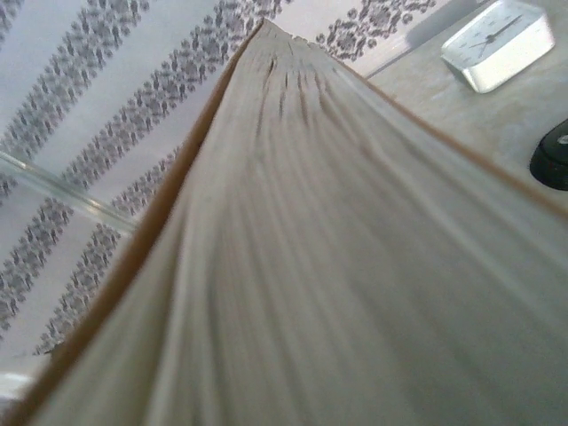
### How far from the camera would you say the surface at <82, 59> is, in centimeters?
61.7 cm from the camera.

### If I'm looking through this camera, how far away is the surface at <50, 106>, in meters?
0.703 m or so.

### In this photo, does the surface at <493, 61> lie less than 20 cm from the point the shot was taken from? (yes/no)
No

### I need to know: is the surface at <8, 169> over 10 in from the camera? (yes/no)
Yes

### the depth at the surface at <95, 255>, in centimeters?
The surface at <95, 255> sits about 90.1 cm away.

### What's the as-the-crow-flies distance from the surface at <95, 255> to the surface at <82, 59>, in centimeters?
Straight line: 49.2 cm.

